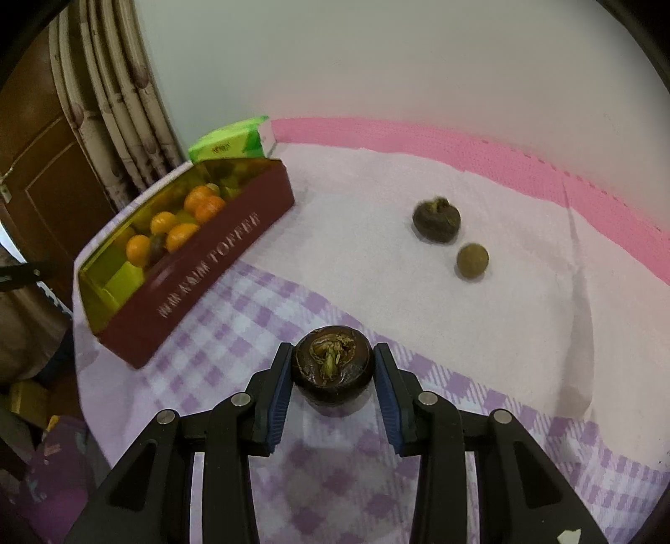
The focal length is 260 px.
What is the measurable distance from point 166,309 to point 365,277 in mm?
152

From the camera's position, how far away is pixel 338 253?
201 millimetres

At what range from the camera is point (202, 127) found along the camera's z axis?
72.9cm

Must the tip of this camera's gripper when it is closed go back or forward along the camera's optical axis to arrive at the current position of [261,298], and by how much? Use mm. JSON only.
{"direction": "forward", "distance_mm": 49}

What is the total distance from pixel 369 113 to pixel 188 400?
525 mm

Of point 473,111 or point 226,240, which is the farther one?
point 473,111

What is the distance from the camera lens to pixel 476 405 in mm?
114

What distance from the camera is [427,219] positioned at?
0.609 feet

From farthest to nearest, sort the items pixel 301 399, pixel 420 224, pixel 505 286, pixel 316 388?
pixel 420 224, pixel 505 286, pixel 301 399, pixel 316 388

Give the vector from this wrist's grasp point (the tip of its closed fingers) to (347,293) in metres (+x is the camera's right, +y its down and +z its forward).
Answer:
(0.008, -0.030, 0.045)

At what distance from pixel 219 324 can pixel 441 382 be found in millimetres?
151

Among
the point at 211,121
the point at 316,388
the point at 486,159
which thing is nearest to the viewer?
the point at 316,388

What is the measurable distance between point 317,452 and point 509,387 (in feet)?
0.368

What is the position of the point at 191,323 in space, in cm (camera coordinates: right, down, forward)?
(-11.0, 3.1, 17.7)

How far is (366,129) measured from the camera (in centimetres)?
39.4

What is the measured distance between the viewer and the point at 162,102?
754mm

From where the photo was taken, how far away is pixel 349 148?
13.47 inches

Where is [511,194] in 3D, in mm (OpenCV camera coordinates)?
(198, -99, 225)

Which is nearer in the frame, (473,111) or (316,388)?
(316,388)

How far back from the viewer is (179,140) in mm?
893

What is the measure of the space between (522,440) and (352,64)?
54.9 centimetres

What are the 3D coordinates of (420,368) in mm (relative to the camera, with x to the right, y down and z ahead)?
(48, 48, 134)

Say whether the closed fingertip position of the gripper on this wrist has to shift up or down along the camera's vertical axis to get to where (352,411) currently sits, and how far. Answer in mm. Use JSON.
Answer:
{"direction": "down", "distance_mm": 30}

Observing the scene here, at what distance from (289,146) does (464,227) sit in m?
0.326

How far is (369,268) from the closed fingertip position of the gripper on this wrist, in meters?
0.079

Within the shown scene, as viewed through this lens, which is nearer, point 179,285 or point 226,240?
point 179,285

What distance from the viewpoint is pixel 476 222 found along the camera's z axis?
204mm
